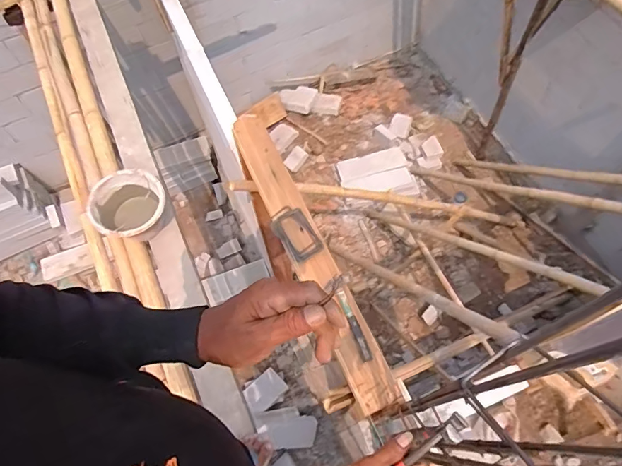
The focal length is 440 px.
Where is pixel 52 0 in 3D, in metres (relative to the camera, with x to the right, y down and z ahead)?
(-1.256, -1.129, 2.087)

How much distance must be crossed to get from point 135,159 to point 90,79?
624 mm

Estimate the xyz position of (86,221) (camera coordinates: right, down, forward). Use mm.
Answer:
(-789, -40, 1513)

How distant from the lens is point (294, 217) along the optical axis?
1.230 metres

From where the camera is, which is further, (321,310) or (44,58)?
(44,58)

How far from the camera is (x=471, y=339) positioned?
6.526ft

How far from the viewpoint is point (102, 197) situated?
1.475 m

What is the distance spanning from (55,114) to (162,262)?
0.792 metres

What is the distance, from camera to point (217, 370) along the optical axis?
1349mm

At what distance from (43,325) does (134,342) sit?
7.6 cm

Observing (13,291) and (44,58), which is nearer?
(13,291)

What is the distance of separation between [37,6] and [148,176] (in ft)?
4.439

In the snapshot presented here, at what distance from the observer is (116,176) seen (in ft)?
4.822

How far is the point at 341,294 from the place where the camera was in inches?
44.24

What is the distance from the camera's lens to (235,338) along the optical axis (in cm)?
37.2

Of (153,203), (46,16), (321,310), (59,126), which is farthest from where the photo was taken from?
(46,16)

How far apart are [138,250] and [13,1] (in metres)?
1.502

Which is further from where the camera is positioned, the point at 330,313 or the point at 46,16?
the point at 46,16

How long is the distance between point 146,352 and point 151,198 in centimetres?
113.8

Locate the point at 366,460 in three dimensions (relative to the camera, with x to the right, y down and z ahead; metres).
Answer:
(0.068, 0.281, 0.544)

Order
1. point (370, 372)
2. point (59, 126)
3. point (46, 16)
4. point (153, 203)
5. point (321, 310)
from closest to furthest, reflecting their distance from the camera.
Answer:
point (321, 310)
point (370, 372)
point (153, 203)
point (59, 126)
point (46, 16)

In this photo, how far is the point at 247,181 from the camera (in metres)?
1.561

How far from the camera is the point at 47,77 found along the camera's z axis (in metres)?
1.809
